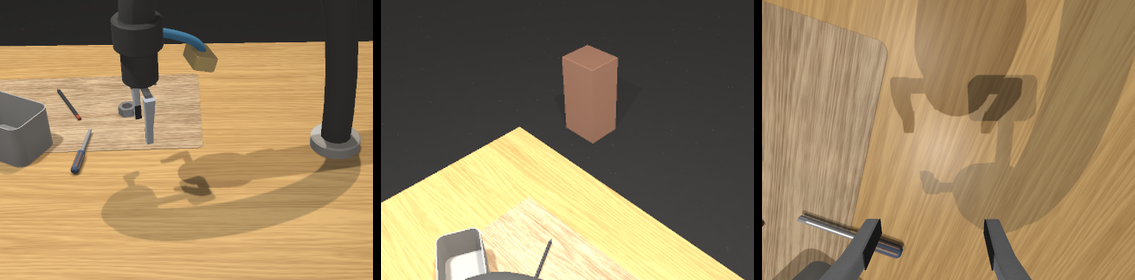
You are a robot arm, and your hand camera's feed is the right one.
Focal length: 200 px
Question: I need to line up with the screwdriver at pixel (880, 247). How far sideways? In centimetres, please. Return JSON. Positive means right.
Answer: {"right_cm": -7.0}

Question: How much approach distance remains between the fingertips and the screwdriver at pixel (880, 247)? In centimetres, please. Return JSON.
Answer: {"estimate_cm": 8.8}

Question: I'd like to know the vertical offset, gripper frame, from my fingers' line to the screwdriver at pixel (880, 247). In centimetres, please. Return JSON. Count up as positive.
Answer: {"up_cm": -10.4}

